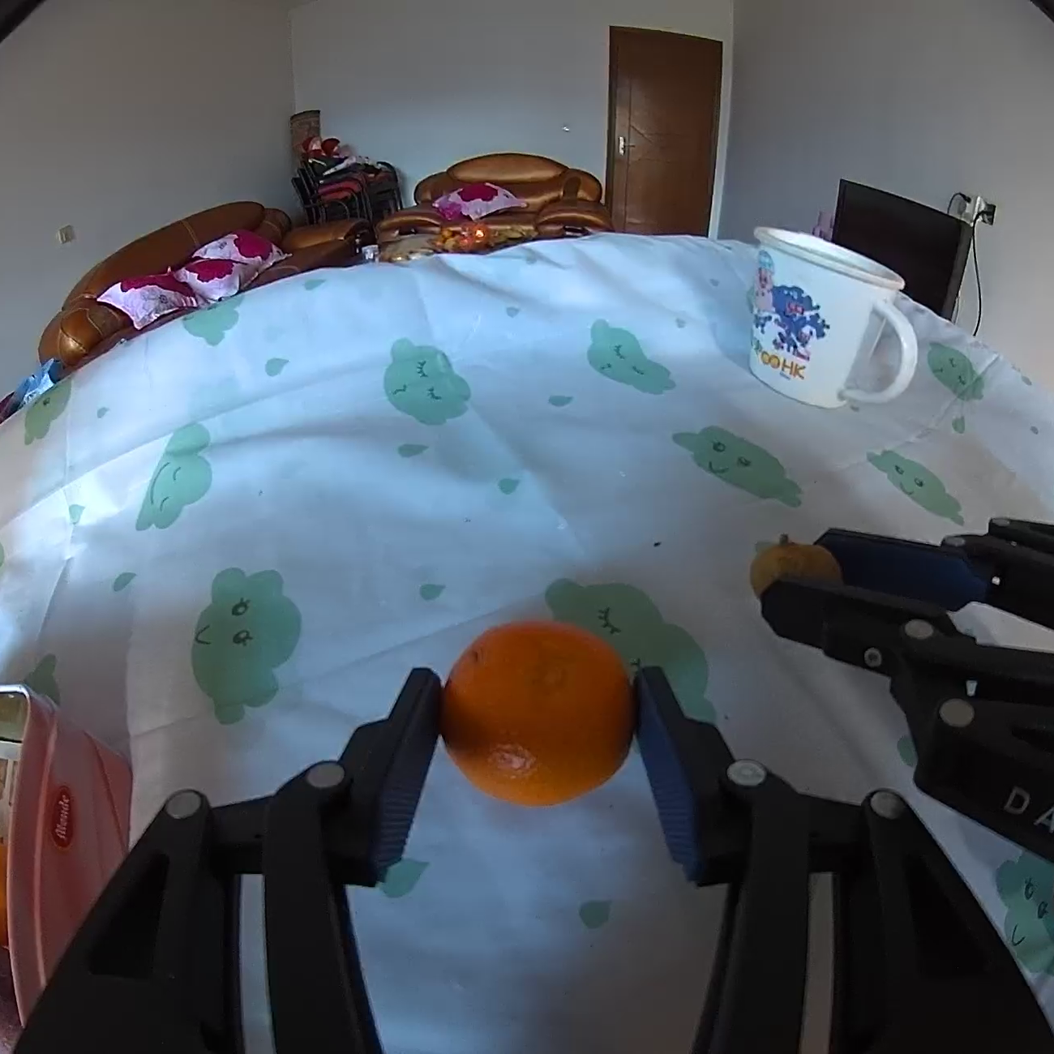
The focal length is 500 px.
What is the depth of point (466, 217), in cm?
258.2
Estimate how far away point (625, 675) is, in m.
0.114
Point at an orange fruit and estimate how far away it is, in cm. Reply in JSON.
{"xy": [538, 711], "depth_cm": 10.0}
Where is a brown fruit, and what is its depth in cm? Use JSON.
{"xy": [786, 558], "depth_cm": 13.0}
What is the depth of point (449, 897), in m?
0.099
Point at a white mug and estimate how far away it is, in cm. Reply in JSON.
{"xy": [822, 302], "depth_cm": 21.4}
